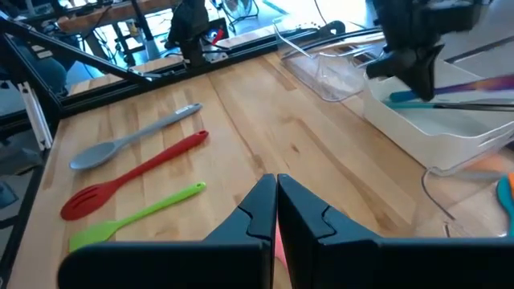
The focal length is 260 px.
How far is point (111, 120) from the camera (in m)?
0.600
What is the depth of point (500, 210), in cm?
32.1
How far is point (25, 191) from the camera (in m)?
0.468
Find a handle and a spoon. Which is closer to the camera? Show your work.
Handle: pixel (197, 188), depth ~ 41.0 cm
Spoon: pixel (95, 155), depth ~ 50.4 cm
Compare the depths: 41.0 < 50.4
Closer: handle
